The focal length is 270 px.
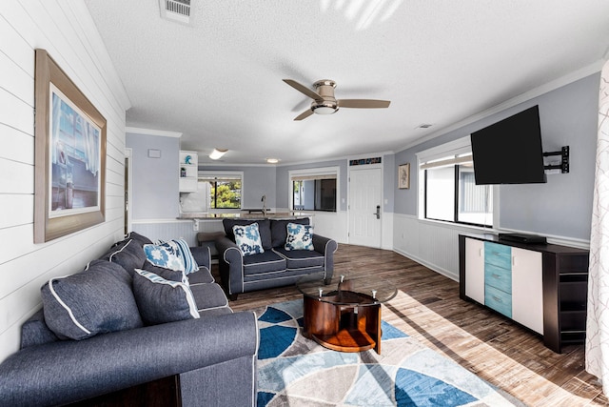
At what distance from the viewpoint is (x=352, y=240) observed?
7160 millimetres

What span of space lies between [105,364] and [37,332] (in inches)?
14.0

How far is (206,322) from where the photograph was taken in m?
1.30

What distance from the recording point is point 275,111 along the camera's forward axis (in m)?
3.52

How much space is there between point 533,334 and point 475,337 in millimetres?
546

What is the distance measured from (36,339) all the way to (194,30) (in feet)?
6.31

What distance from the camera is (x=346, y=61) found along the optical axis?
2252 millimetres

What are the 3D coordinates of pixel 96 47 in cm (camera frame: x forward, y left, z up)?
(197, 150, 113)

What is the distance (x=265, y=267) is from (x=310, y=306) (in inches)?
46.1

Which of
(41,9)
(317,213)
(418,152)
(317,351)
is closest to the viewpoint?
(41,9)

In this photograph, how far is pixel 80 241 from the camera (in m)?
1.84

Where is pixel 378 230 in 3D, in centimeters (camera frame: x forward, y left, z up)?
(666, -180, -65)

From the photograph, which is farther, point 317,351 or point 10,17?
point 317,351

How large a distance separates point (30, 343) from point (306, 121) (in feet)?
11.8

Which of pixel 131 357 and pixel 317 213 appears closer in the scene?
pixel 131 357

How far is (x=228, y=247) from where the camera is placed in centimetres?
338

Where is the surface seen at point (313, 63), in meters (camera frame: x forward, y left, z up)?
(2.27, -0.08, 1.17)

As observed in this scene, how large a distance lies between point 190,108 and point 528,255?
3981mm

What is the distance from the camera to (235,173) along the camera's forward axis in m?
8.45

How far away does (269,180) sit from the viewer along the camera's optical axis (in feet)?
28.7

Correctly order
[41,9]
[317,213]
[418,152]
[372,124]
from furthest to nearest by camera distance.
[317,213], [418,152], [372,124], [41,9]

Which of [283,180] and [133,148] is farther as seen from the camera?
[283,180]

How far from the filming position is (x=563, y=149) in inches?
101
